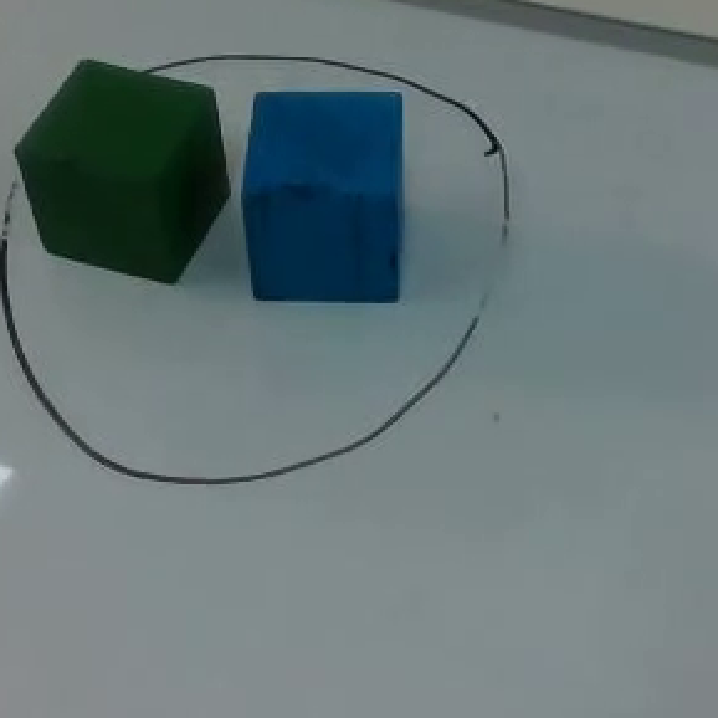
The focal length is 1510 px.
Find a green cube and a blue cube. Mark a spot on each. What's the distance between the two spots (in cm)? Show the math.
Green cube: at (120, 157), depth ≈ 48.7 cm
Blue cube: at (324, 167), depth ≈ 47.9 cm
Difference in the image plane ≈ 6.6 cm
Depth difference = 48.7 - 47.9 = 0.8 cm
Total distance = √(difference in the image plane² + depth difference²) = √(6.6² + 0.8²) = 6.6 cm
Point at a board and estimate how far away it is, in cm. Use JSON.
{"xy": [659, 465], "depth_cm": 46.6}
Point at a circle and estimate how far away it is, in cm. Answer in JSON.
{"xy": [192, 381], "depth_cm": 49.3}
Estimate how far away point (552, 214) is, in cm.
54.0
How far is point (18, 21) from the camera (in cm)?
62.2
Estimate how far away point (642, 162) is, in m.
0.556
